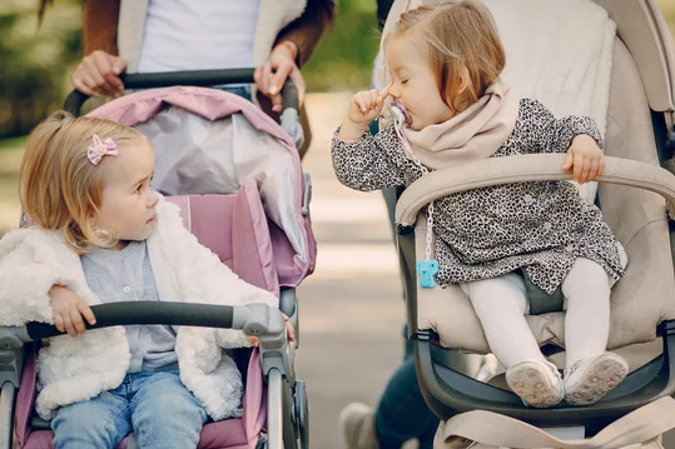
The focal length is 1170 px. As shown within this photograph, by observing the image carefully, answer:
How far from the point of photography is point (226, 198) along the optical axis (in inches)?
123

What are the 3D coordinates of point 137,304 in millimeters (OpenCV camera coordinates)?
(-434, 174, 2541)

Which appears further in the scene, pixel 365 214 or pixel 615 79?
pixel 365 214

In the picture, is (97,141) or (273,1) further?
(273,1)

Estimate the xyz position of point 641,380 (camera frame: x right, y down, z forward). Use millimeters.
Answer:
(730, 375, 2799)

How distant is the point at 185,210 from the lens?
10.2 ft

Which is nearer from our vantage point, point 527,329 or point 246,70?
point 527,329

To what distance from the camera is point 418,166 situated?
297 centimetres

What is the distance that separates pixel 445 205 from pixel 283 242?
1.49ft

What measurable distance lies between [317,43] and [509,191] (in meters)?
1.16

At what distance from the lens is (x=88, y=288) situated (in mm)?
2792

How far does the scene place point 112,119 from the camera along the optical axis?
324 centimetres

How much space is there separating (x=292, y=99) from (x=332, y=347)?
230 centimetres

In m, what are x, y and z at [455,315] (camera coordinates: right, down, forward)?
(0.29, 0.22, 2.85)

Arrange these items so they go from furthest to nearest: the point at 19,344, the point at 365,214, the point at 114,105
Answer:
1. the point at 365,214
2. the point at 114,105
3. the point at 19,344

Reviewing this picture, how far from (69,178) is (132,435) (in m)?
0.63

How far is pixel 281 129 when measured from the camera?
10.6 feet

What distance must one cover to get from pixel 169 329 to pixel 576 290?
3.29 ft

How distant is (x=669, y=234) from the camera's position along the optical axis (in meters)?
2.97

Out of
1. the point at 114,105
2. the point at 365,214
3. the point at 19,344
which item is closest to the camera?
the point at 19,344

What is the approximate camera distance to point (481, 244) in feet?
9.60

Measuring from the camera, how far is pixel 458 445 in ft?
8.89

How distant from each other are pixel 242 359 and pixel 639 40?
141 centimetres
